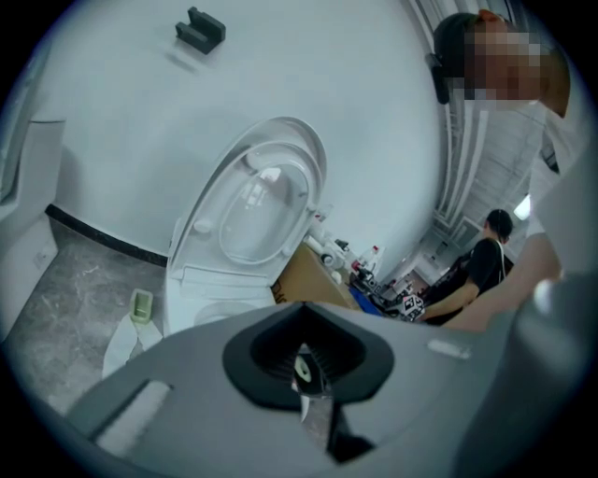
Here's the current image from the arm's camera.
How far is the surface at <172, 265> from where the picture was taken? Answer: I'd estimate 289mm.
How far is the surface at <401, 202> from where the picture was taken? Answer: I'd estimate 1441mm.
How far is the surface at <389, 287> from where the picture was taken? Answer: I'd estimate 4600mm.
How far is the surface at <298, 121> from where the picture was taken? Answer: I'd estimate 338mm.
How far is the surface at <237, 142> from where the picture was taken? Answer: I'd estimate 270mm.
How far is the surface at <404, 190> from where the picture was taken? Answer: I'd estimate 1333mm.
